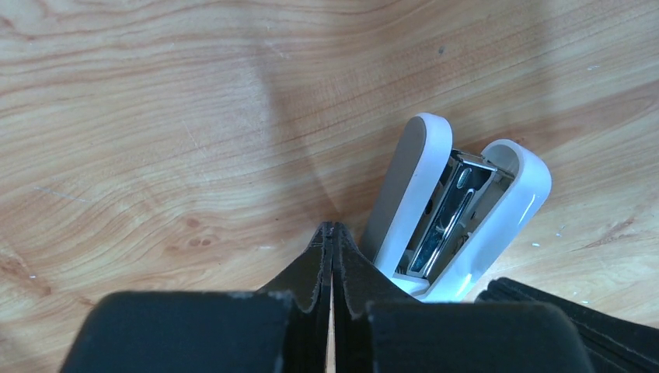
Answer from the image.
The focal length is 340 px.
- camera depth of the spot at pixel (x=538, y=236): 0.157 m
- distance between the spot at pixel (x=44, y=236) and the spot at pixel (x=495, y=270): 0.212 m
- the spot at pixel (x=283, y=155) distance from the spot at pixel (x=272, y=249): 0.047 m
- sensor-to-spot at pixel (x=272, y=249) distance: 0.156 m
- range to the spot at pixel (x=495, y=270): 0.165 m
